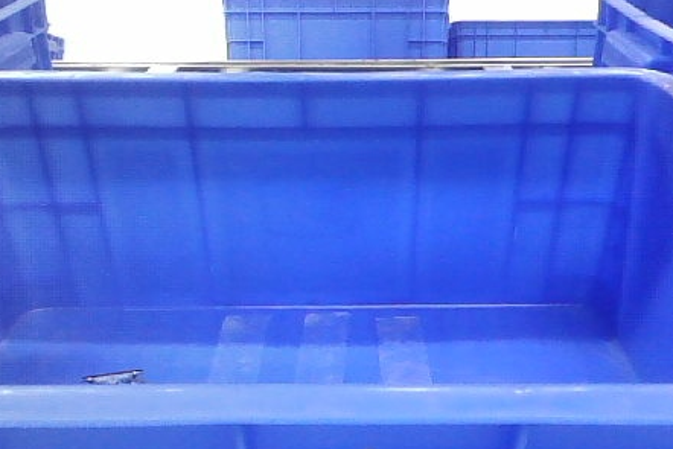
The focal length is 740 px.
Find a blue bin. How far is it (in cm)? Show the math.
Pixel: (329, 25)
Edges: (226, 26), (448, 26)
Span in the image = 448 − 226 = 222 px
True span ≈ 30.7 cm
Distance from the camera = focal length × true span ÷ span in the image = 740 × 30.7 ÷ 222 = 102.3 cm
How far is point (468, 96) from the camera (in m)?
0.420
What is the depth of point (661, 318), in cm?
39.7
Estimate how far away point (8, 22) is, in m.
0.567
